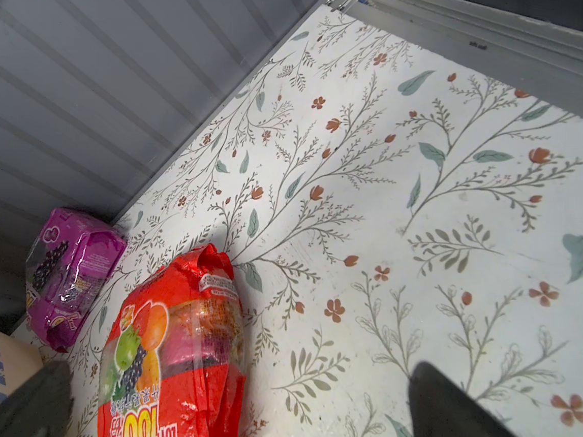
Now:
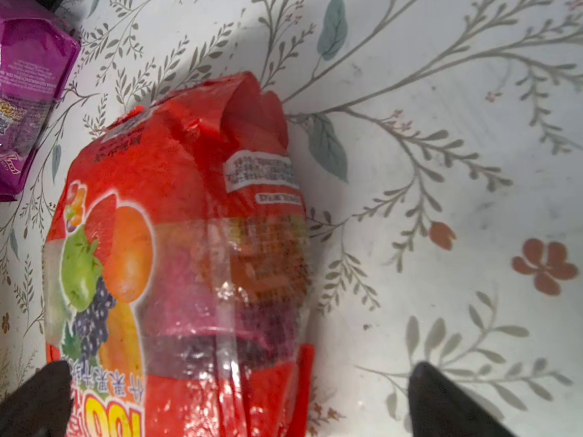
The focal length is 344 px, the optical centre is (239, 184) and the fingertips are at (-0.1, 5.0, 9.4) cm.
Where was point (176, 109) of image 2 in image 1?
[179, 260]
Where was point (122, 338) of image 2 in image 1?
[149, 368]
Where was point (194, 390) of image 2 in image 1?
[183, 378]
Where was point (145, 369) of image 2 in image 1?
[160, 378]
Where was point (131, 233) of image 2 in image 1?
[158, 315]
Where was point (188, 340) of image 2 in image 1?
[181, 361]
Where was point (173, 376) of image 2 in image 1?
[174, 374]
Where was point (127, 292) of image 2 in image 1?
[154, 344]
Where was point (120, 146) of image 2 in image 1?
[153, 281]
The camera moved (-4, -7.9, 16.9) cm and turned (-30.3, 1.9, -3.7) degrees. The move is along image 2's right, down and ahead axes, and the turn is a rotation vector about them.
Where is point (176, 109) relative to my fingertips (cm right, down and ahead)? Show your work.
In image 1: (179, 260)
Lens distortion: small, but non-square pixels can throw off triangulation
Estimated depth ≈ 14.1 cm
Right of the camera ≈ -2.6 cm
Down from the camera ≈ -2.9 cm
Offset = (right, down, depth) - fingertips = (-2.6, -2.9, 14.1) - (-0.1, 5.0, 9.4) = (-2.5, -7.9, 4.7) cm
Between the fingers? no
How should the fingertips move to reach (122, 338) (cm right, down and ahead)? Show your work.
In image 1: (149, 368)
Lens distortion: small
Without the rotation = (149, 368) rotated by (30.3, -1.9, 3.7) degrees = (143, 166)
Disparity in y = 166 - 338 = -172 px
Pixels from centre = 166 - 184 = -18 px
Depth = (focal length * move down - pixels from centre * move ahead) / disparity = (344 * (-7.9) - (-18) * 16.9) / (-172) = (-2717.6 - (-304.2)) / (-172) = -2413.4 / (-172) = 14.0 cm
Right of the camera ≈ -4.8 cm
Down from the camera ≈ 5.9 cm
Offset = (right, down, depth) - fingertips = (-4.8, 5.9, 14.0) - (-0.1, 5.0, 9.4) = (-4.7, 0.9, 4.6) cm
Between the fingers? no
